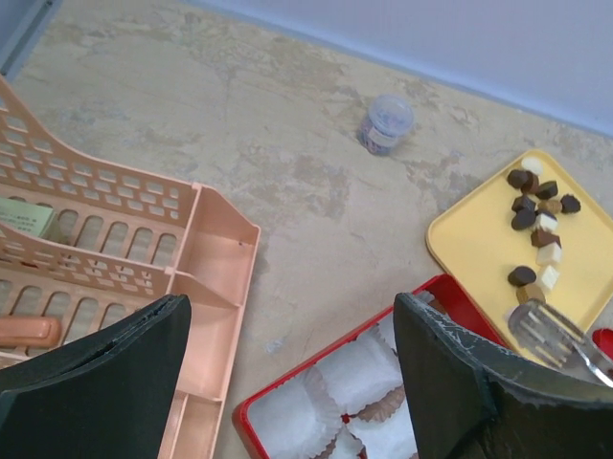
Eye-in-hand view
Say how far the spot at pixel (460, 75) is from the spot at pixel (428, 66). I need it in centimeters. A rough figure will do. Roughly 6 centimeters.
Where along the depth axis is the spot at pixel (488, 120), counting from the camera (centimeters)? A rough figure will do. About 65 centimeters.
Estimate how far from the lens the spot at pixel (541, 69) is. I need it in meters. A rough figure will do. 0.66 meters, roughly.
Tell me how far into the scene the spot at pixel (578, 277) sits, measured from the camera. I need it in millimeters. I'd estimate 545 millimeters.
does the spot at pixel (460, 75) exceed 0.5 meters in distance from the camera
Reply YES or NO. YES
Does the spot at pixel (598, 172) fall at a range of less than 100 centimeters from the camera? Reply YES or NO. YES
